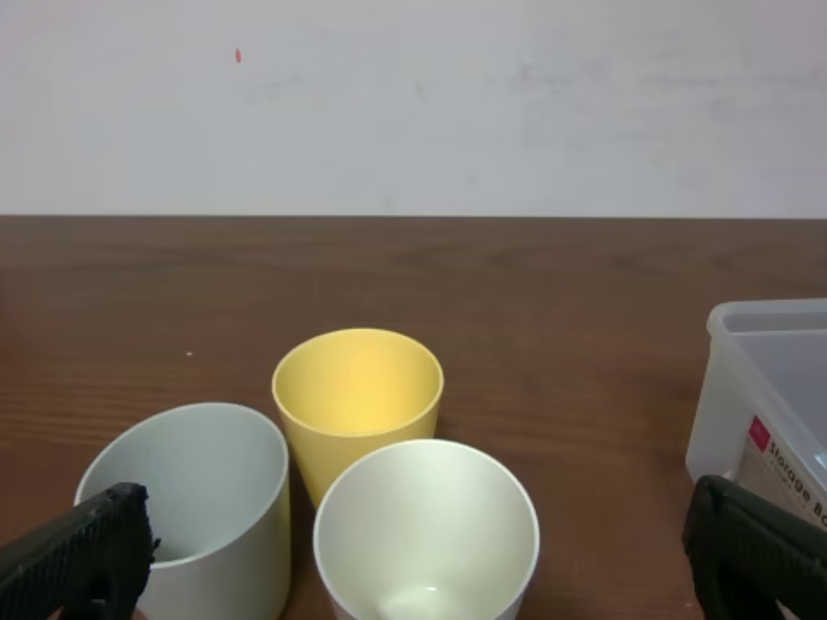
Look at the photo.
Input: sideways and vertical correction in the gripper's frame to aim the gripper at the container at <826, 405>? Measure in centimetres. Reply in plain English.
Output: To center the container at <826, 405> on the tool axis, the gripper moves 22.6 centimeters right and 10.5 centimeters down.
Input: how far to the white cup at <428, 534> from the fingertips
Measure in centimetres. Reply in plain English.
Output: Straight-line range from the fingertips to the white cup at <428, 534>: 15.3 centimeters.
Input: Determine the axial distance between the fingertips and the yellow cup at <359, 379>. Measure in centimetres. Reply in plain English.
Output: Counting only the direction the gripper points, the yellow cup at <359, 379> is ahead of the jaw tips by 17.8 centimeters.
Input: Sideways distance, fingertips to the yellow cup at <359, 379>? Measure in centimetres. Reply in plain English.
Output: Relative to the jaws, the side-to-side position of the yellow cup at <359, 379> is 2.5 centimeters left.
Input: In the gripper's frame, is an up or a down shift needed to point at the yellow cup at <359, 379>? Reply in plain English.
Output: In the gripper frame, pointing straight at the yellow cup at <359, 379> requires the gripper to move down.
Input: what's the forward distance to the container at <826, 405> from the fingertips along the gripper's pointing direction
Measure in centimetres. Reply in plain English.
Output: The axial distance from the jaws to the container is 17.6 centimeters.
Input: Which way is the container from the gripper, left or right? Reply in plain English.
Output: Aligning the TCP with the container requires a shift to the right.
